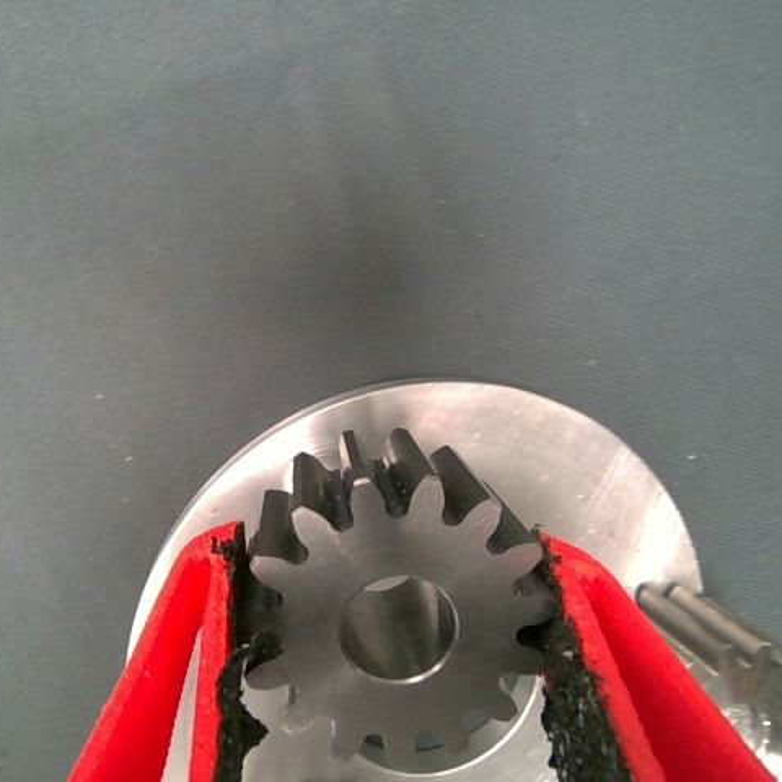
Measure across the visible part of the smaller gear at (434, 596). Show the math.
True size ≈ 3.8 cm
Endpoints: (265, 595), (550, 598)
Size in pixels = √((550 − 265)² + (598 − 595)²) = 285 px
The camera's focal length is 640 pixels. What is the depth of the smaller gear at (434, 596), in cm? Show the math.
Distance from the camera = focal length × true size / size in pixels = 640 × 3.8 / 285 = 8.5 cm
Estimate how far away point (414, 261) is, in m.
0.144
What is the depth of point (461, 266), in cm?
14.5
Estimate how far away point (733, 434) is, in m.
0.163
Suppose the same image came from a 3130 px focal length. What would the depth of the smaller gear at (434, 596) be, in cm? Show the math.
Distance from the camera = focal length × true size / size in pixels = 3130 × 3.8 / 285 = 41.7 cm
